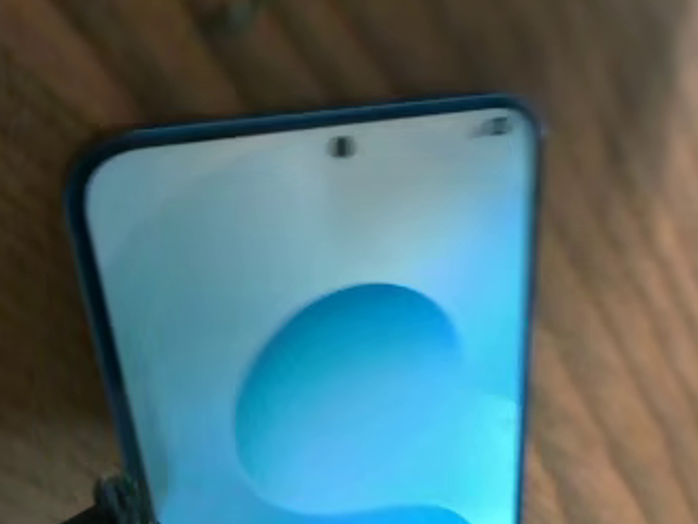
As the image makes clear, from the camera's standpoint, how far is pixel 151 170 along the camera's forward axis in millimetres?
95

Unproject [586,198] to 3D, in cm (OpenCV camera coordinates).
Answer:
(5.0, -1.4, 14.2)

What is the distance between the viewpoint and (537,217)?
0.137 meters

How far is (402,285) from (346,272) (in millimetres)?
11

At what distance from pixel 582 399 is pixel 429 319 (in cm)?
6.2

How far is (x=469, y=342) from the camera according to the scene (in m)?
0.127

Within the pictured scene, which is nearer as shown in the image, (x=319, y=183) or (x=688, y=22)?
(x=319, y=183)

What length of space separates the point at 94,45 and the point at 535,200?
8.2 cm

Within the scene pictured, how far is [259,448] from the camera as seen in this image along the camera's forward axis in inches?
4.50

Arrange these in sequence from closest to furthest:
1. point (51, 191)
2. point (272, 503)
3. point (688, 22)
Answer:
point (51, 191)
point (272, 503)
point (688, 22)

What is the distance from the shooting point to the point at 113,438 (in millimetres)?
112

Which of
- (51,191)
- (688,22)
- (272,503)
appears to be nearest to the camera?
(51,191)

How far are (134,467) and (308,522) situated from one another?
0.033 metres

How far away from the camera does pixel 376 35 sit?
0.365 feet

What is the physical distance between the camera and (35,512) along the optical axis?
0.111m

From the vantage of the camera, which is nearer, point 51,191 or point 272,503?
point 51,191

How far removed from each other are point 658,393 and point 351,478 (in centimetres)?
9.6

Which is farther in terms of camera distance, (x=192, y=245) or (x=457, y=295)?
(x=457, y=295)

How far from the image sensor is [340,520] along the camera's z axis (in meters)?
0.127

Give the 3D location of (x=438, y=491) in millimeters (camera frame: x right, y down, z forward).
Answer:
(18, 46, 135)

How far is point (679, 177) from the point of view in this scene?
15.2cm

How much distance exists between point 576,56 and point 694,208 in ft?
0.183

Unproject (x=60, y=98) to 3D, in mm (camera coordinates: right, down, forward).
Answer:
(-37, -21, 96)
